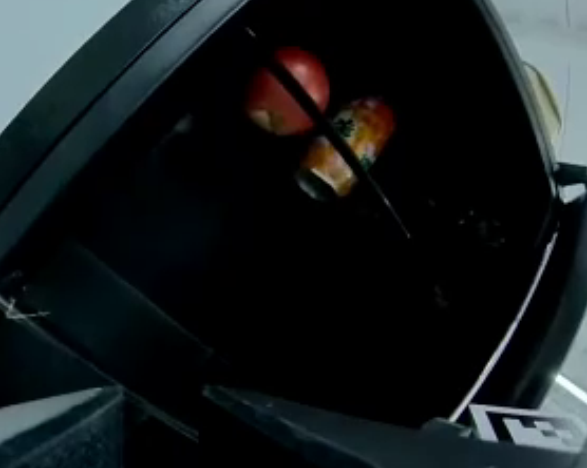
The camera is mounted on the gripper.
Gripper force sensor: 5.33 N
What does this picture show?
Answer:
A round red fruit and a colorful orange can lie inside a dark black container, seen from above past the gripper.
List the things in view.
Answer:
A red fruit, an orange patterned can, a black container, parts of a gripper and a black-and-white marker.
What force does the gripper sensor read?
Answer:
5.33 N
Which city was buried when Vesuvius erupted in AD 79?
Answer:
The Roman city of Pompeii was buried, along with nearby Herculaneum.
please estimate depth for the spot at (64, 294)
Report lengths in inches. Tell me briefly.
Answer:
Looks like 13.1 inches.
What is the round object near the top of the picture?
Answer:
A red fruit, possibly an apple
